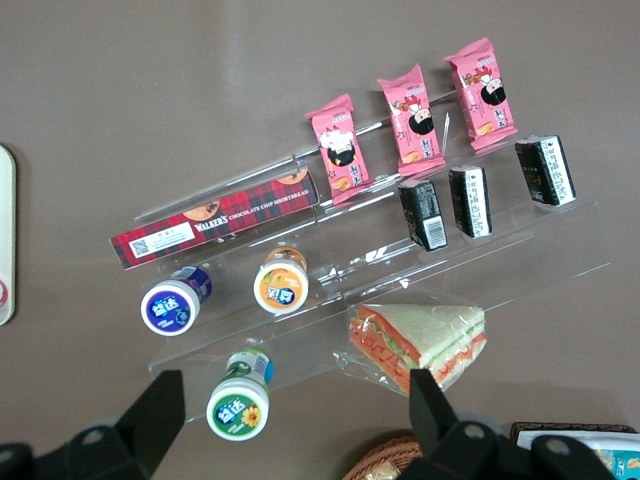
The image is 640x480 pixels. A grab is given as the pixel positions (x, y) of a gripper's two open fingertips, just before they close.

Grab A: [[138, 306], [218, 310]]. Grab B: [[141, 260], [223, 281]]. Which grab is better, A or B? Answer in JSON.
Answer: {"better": "A", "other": "slips"}

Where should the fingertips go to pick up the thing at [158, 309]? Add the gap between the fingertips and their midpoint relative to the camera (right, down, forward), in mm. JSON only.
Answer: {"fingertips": [[151, 275], [204, 324]], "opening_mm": 77, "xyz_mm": [-158, 65, 415]}

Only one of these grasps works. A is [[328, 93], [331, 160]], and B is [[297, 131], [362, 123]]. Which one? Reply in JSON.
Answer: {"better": "B", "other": "finger_hits_object"}

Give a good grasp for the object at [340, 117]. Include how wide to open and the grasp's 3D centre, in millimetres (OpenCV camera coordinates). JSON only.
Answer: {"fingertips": [[300, 137], [364, 121]], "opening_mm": 83, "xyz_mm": [10, -141, 489]}

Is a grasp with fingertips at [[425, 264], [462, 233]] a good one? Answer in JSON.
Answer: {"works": false, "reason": "slips"}

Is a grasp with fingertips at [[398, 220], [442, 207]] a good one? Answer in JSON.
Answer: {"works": true}

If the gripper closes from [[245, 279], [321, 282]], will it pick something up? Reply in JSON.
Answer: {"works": true}

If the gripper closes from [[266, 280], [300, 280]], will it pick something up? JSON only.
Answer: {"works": false, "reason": "too_narrow"}

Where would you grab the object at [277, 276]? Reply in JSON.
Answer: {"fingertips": [[249, 271], [316, 289]]}

